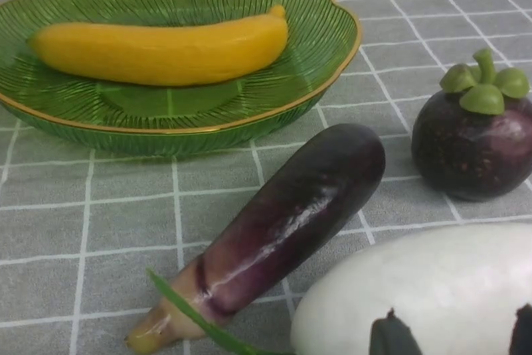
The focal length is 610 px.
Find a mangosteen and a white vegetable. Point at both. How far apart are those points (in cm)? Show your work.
Mangosteen: at (476, 138), depth ~ 29.7 cm
White vegetable: at (450, 299), depth ~ 21.2 cm
Difference across the image ~ 8.0 cm
Depth difference = 29.7 - 21.2 = 8.5 cm
Straight-line distance = sqrt(difference across the image**2 + depth difference**2) = sqrt(8.0**2 + 8.5**2) = 11.7 cm
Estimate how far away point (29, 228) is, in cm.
31.9
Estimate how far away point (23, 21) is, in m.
0.415
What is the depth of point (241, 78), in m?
0.425
